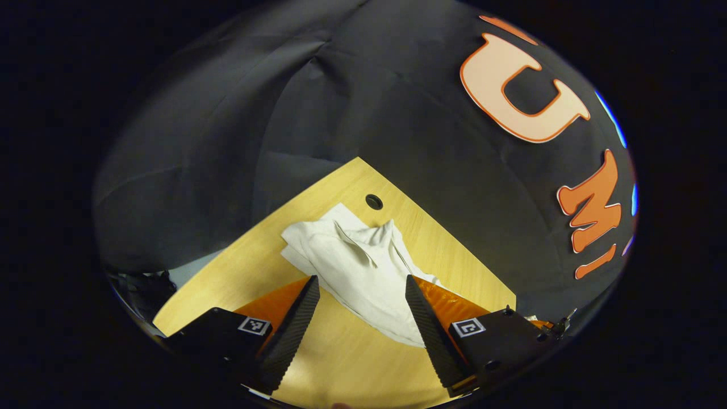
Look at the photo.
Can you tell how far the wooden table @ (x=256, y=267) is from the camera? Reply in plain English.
I'd estimate 25.0 cm.
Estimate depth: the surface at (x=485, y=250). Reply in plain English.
It's 58.0 cm away.
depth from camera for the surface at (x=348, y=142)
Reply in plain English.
55.8 cm.
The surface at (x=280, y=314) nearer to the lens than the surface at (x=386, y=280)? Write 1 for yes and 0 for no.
1
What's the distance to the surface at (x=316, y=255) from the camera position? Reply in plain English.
31.6 cm or so.
